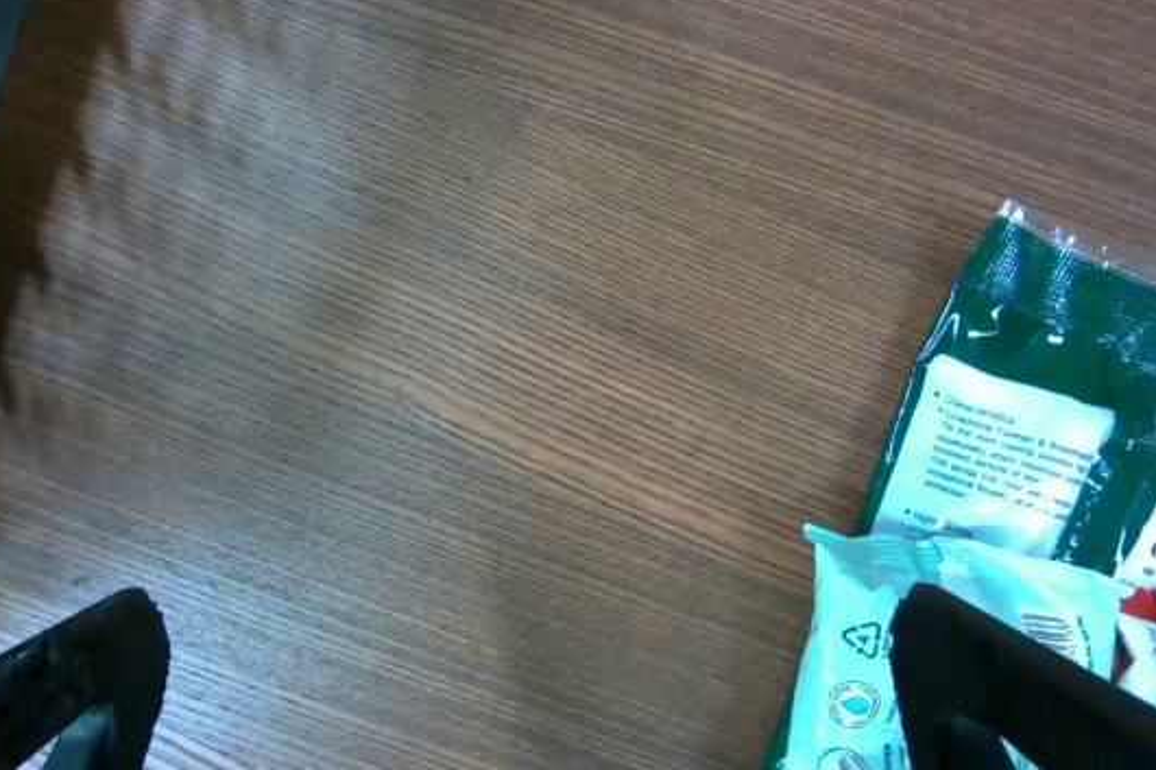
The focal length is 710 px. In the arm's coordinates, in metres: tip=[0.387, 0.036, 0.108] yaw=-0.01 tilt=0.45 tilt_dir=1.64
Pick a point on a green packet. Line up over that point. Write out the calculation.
Green packet: at (1058, 443)
Where the gripper would land: (545, 489)
Offset right in the picture ≈ 0.146 m
Offset up in the picture ≈ 0.017 m
Picture right, in the arm's axes = (cos(yaw), sin(yaw)) = (cos(-0.01), sin(-0.01)) = (1.000, -0.010)
Picture up, in the arm's axes = (-sin(yaw), cos(yaw)) = (0.010, 1.000)
Move = offset right × picture right + offset up × picture up = 0.146 × (1.000, -0.010) + 0.017 × (0.010, 1.000) = (0.146, 0.016) m
Target = tip + move = (0.387, 0.036) + (0.146, 0.016) = (0.533, 0.052) m
Distance to move = √(0.146² + 0.016²) = 0.147 m
Already lined up (within 0.02 m)? 0.147 ≥ 0.02, so no
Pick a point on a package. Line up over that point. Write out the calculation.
Package: at (1052, 598)
Where the gripper would land: (545, 489)
Offset right in the picture ≈ 0.134 m
Offset up in the picture ≈ -0.023 m
Picture right, in the arm's axes = (cos(yaw), sin(yaw)) = (cos(-0.01), sin(-0.01)) = (1.000, -0.010)
Picture up, in the arm's axes = (-sin(yaw), cos(yaw)) = (0.010, 1.000)
Move = offset right × picture right + offset up × picture up = 0.134 × (1.000, -0.010) + (-0.023) × (0.010, 1.000) = (0.134, -0.024) m
Target = tip + move = (0.387, 0.036) + (0.134, -0.024) = (0.521, 0.012) m
Distance to move = √(0.134² + (-0.024)²) = 0.136 m
Already lined up (within 0.02 m)? 0.136 ≥ 0.02, so no
